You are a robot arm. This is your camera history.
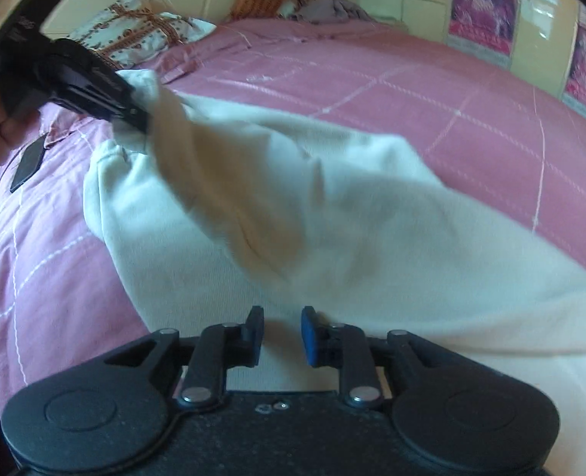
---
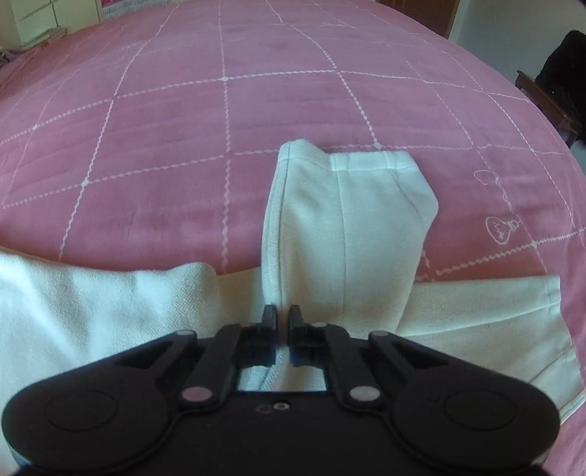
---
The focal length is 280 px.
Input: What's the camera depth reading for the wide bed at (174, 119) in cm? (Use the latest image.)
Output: 26.0 centimetres
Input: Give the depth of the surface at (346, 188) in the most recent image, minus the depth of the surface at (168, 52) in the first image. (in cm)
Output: -37.2 centimetres
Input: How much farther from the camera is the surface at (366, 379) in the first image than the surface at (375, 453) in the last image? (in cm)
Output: 2.4 centimetres
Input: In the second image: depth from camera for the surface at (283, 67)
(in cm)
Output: 32.0 centimetres
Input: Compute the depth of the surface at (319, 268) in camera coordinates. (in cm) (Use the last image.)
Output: 15.4 centimetres
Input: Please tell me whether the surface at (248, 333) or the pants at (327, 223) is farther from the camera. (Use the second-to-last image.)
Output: The pants at (327, 223)
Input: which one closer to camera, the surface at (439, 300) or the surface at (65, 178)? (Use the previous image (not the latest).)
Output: The surface at (439, 300)
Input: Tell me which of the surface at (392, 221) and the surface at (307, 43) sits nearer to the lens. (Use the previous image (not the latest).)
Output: The surface at (392, 221)
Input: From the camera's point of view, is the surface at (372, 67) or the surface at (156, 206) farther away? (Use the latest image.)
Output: The surface at (372, 67)
